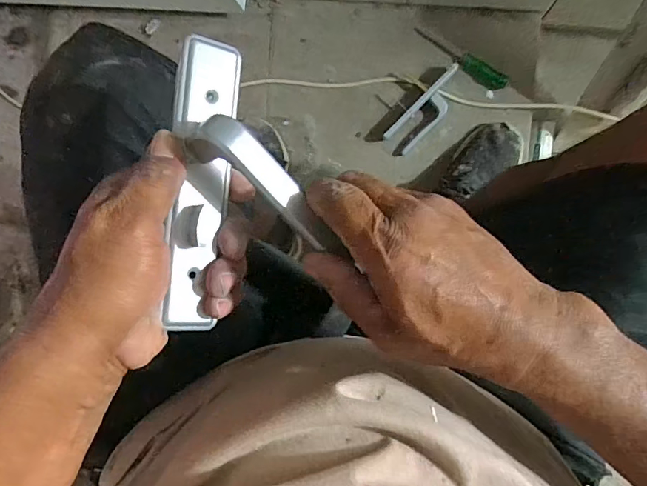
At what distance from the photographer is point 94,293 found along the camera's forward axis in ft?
0.72

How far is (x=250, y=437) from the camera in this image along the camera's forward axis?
25.3 centimetres

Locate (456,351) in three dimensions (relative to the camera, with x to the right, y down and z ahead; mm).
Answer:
(68, 55, 232)

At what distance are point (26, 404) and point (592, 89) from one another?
84.1cm

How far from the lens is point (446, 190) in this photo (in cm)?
75.7

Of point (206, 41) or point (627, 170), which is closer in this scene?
point (206, 41)

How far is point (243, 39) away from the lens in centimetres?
90.4

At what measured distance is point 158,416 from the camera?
37.5 centimetres

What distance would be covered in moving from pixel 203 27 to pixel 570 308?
88.6 cm

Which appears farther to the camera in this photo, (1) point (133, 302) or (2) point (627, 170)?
(2) point (627, 170)

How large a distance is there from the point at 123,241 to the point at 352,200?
0.12 metres

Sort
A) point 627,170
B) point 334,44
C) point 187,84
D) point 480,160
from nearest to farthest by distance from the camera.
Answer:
point 187,84 < point 627,170 < point 480,160 < point 334,44

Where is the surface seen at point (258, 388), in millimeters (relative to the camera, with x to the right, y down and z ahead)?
(-53, 119, 373)

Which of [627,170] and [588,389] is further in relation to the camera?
[627,170]

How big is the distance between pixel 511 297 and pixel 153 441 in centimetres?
29.9

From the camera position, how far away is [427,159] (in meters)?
0.86

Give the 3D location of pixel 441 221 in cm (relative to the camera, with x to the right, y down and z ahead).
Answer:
(6.1, -1.1, 23.4)

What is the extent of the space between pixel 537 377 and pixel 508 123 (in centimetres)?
69.5

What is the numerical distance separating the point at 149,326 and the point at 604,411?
0.24 m

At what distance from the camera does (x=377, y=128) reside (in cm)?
86.4

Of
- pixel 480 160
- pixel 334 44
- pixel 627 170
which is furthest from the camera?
pixel 334 44

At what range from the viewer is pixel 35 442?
0.741ft

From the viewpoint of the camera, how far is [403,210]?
23.2cm
